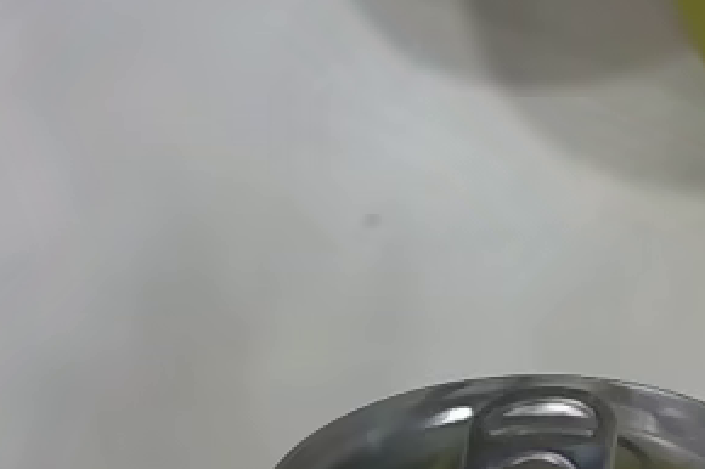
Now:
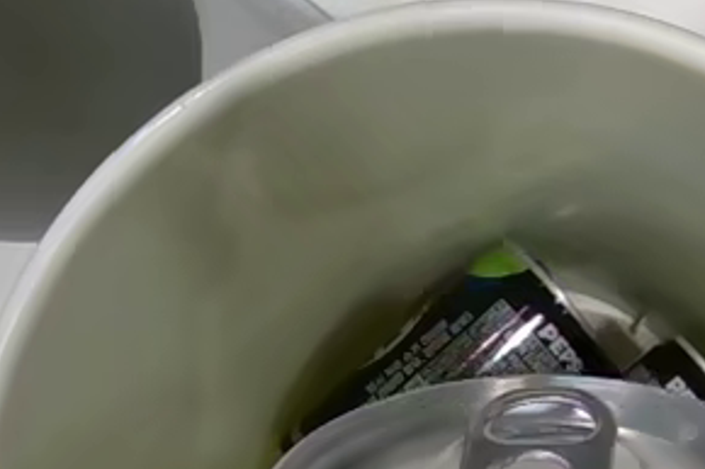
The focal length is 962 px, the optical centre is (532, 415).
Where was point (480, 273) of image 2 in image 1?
out of view
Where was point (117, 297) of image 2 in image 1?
out of view
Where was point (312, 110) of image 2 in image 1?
out of view
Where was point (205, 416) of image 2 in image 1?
out of view
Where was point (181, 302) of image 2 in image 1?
out of view
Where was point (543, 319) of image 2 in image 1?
out of view
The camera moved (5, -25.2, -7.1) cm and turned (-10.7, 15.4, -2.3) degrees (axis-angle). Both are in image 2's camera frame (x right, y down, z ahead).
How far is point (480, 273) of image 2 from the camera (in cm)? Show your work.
In image 1: out of view, so can't triangulate
Depth by eye ≈ 30.6 cm
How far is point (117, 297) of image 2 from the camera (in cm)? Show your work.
In image 1: out of view, so can't triangulate
Depth by eye ≈ 20.4 cm
